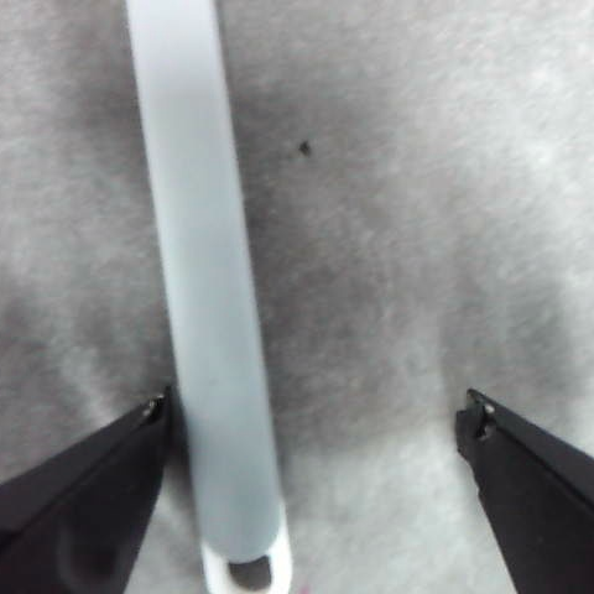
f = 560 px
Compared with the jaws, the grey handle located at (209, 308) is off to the left.
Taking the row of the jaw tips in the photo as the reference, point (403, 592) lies below it.
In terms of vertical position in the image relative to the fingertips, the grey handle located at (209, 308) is further up.
